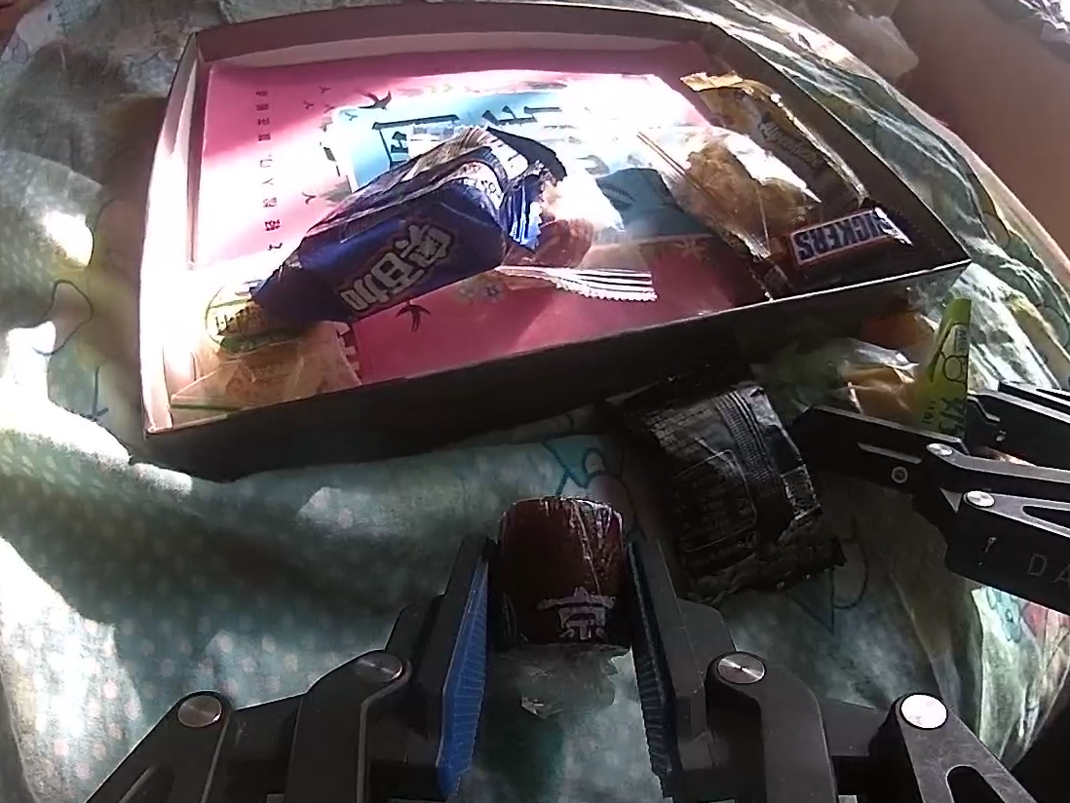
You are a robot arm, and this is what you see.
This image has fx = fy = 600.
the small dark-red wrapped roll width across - 26 mm.
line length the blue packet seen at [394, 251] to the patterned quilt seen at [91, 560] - 100 mm.
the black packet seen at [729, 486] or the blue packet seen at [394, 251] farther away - The black packet.
